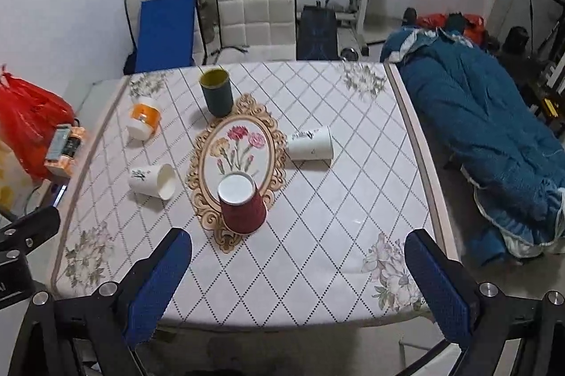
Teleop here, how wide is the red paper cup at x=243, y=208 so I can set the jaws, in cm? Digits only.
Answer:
6.9
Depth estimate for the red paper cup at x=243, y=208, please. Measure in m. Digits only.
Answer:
0.432
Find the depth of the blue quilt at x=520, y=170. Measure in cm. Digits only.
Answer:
89.6
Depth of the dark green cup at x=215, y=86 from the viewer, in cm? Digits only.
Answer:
58.3
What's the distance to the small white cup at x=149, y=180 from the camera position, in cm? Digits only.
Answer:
48.8
